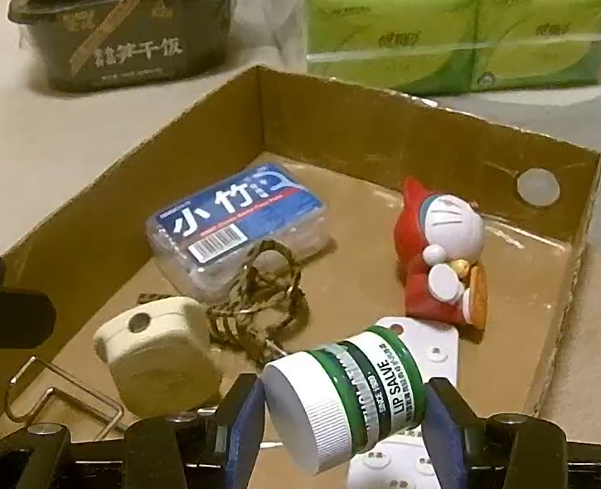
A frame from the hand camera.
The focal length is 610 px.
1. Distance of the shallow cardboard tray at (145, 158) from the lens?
11.9 inches
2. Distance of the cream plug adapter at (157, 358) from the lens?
9.0 inches
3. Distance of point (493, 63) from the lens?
17.6 inches
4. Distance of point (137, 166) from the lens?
11.7 inches
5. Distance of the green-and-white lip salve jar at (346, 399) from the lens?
5.0 inches
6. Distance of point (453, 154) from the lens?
13.1 inches
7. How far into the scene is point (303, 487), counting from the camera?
9.0 inches
